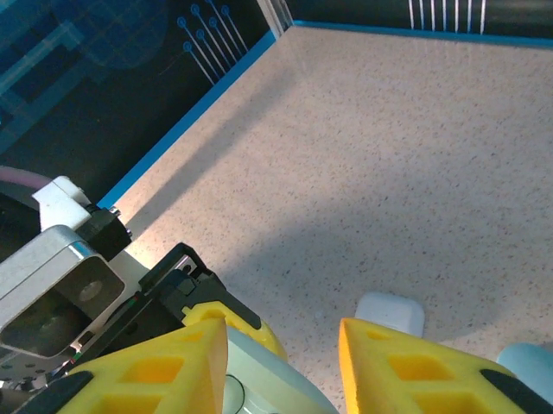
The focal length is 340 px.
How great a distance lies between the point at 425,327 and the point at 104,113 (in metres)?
0.621

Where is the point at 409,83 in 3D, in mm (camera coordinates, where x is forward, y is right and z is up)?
(476, 187, 180)

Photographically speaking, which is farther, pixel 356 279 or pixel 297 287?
pixel 297 287

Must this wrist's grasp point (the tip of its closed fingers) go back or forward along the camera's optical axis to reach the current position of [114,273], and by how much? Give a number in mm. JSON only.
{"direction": "forward", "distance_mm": 51}

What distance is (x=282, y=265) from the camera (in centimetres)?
40.0

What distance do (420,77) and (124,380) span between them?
51.9 cm

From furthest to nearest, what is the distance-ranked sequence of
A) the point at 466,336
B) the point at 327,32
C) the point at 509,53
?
1. the point at 327,32
2. the point at 509,53
3. the point at 466,336

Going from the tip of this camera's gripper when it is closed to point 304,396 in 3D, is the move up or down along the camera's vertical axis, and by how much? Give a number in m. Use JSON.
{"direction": "down", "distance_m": 0.022}

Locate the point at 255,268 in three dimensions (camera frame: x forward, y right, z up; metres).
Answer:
(0.414, -0.027, -0.071)

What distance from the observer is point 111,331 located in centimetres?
16.7

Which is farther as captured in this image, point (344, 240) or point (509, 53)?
point (509, 53)

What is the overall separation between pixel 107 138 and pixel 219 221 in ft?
1.063

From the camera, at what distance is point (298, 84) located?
0.587 m

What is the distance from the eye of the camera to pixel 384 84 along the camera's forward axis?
19.53 inches

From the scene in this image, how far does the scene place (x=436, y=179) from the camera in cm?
37.5

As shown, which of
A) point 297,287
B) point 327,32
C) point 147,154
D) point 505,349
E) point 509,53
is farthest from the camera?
point 147,154

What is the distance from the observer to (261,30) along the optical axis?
75.5 cm

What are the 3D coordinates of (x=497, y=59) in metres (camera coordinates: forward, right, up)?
(0.433, 0.284, 0.196)

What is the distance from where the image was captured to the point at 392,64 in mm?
513

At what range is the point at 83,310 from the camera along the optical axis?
0.457 ft

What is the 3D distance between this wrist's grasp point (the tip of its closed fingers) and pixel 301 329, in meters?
0.271

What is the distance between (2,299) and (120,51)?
0.602m

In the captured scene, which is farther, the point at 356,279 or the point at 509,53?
the point at 509,53

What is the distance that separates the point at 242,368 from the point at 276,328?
0.870 ft

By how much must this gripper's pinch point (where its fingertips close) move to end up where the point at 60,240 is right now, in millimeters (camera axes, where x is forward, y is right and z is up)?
(34, -84, 23)

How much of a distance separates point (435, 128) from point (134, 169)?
0.554 meters

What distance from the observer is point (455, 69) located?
1.485 ft
